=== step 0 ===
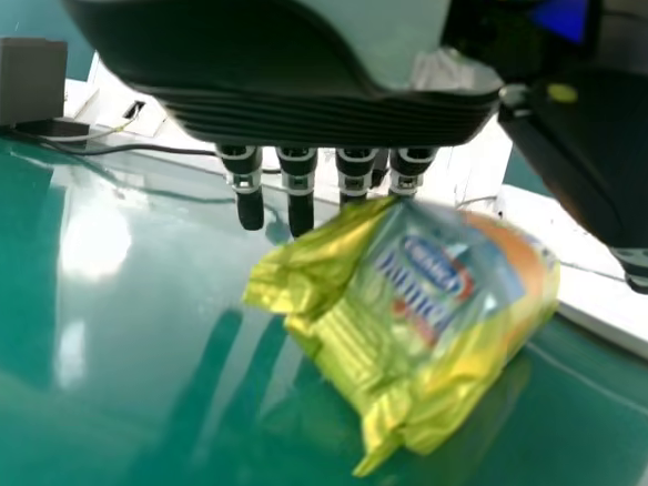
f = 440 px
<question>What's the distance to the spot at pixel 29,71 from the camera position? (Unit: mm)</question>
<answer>412</answer>
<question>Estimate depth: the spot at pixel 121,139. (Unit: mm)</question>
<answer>561</answer>
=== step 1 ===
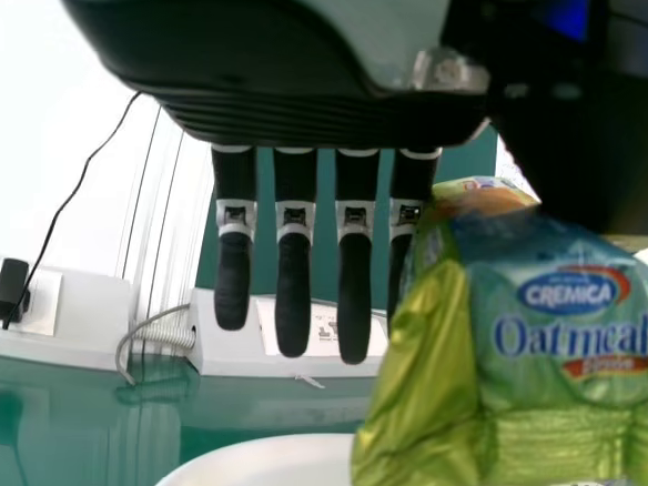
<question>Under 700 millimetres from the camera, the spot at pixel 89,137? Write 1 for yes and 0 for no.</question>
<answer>1</answer>
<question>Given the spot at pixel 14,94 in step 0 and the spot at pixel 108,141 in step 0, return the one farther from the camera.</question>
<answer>spot at pixel 108,141 in step 0</answer>
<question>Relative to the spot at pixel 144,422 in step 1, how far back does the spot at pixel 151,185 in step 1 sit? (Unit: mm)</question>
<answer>203</answer>
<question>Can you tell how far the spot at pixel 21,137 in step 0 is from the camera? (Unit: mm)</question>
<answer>427</answer>
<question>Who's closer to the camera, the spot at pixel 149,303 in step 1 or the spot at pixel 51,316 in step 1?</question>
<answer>spot at pixel 51,316 in step 1</answer>
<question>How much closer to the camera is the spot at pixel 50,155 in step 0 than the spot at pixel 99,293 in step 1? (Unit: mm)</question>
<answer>69</answer>
